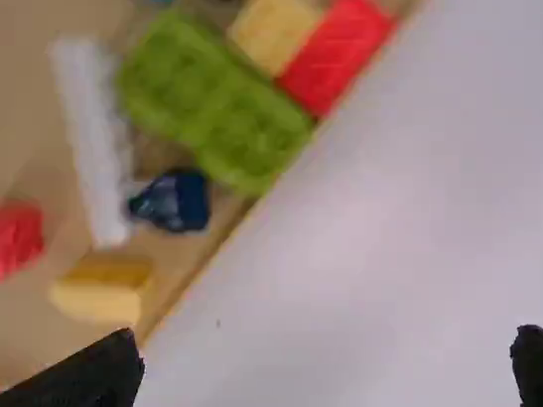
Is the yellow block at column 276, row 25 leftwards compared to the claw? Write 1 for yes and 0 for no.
1
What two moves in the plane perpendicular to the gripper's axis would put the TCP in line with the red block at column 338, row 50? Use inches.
Right: 0.2 in, up: 2.3 in
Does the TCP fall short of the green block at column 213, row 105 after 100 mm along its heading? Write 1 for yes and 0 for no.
1
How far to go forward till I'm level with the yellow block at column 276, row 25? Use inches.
Approximately 5.9 in
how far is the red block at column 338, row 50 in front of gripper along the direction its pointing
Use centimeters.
Approximately 15.5 cm
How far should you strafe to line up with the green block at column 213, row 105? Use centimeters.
Left: 5.8 cm
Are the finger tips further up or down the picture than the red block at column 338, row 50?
Down
